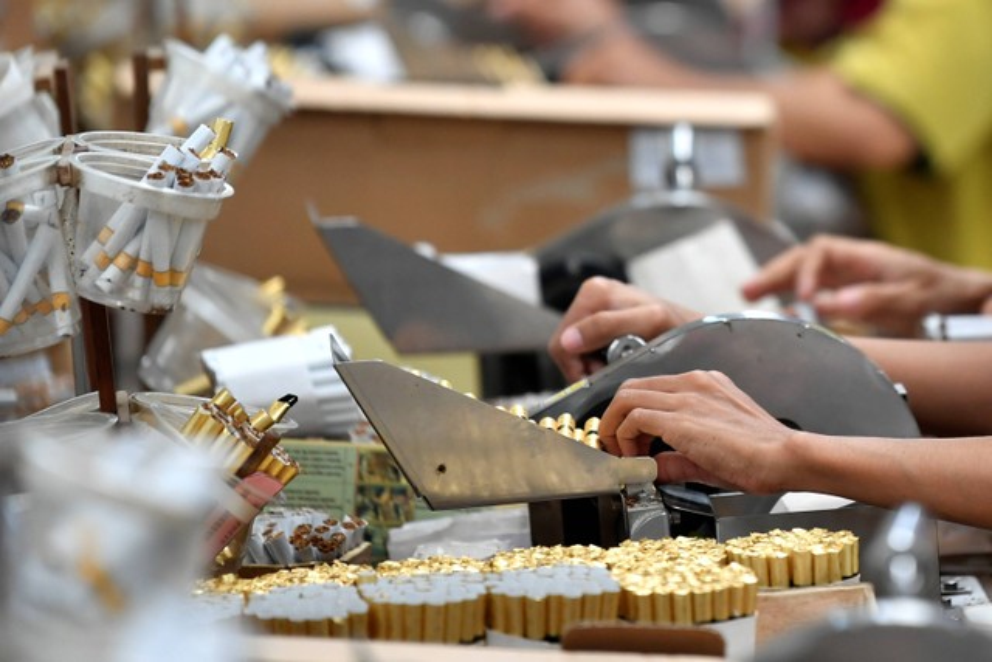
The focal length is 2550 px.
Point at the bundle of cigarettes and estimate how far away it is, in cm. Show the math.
Position in the image: (151, 224)
Edges: (92, 299), (230, 121)
Apparent span = √((230 - 92)² + (299 - 121)²) = 225 px
Physical span ≈ 12.7 cm
Depth = focal length · physical span / apparent span = 2550 · 12.7 / 225 = 143.9 cm
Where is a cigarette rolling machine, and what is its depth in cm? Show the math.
Position in the image: (625, 486)
Edges: (392, 453), (904, 406)
Apparent span = √((904 - 392)² + (453 - 406)²) = 514 px
Physical span ≈ 30.2 cm
Depth = focal length · physical span / apparent span = 2550 · 30.2 / 514 = 149.8 cm
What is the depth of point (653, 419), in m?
1.507
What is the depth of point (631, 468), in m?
1.496
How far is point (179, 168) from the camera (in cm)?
142.6
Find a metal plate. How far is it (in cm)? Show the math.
Position in the image: (479, 445)
Edges: (343, 380), (653, 479)
Apparent span = √((653 - 343)² + (479 - 380)²) = 325 px
Physical span ≈ 19.0 cm
Depth = focal length · physical span / apparent span = 2550 · 19.0 / 325 = 149.1 cm
